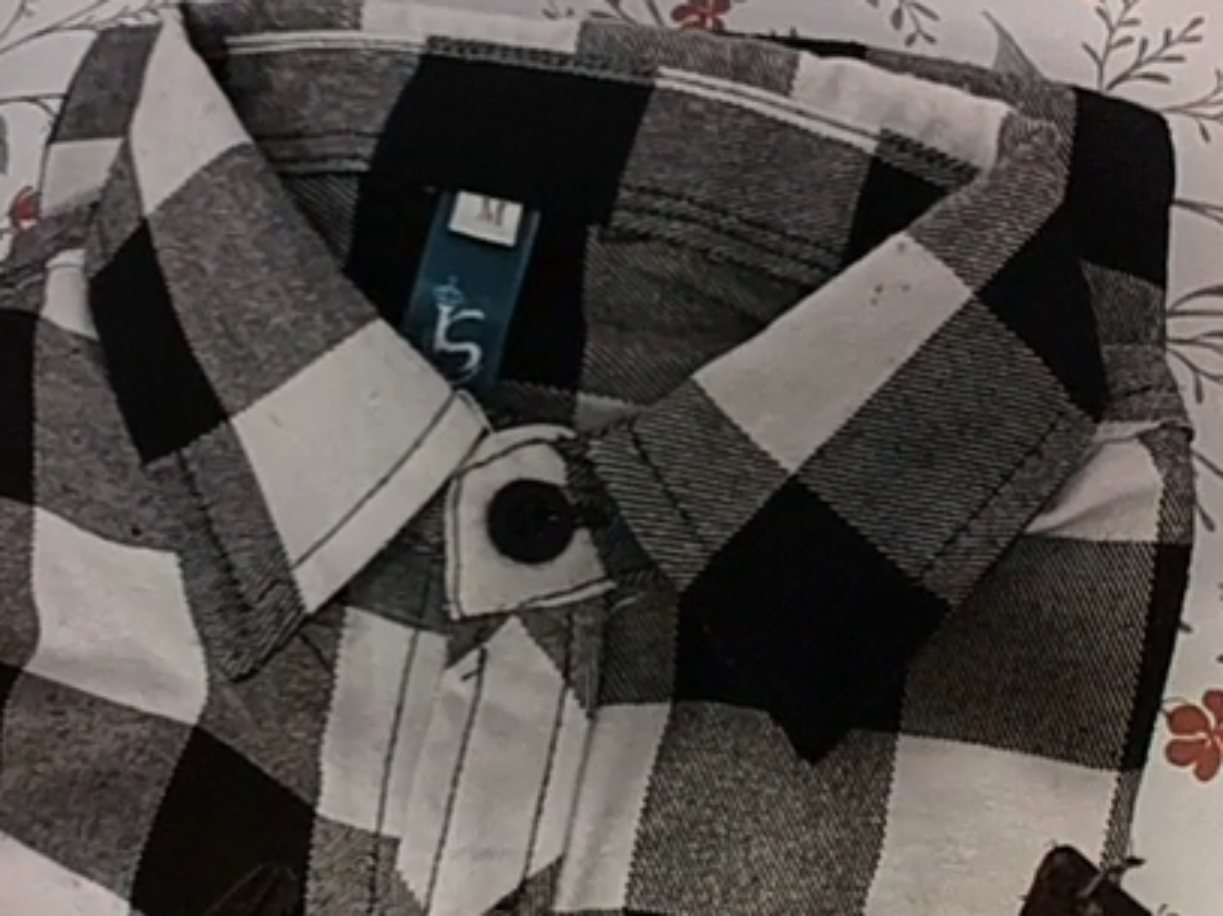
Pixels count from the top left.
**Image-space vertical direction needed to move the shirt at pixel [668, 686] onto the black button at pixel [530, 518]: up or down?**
Up

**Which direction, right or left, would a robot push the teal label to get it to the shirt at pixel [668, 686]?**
Right

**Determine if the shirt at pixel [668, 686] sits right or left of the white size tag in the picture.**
Right

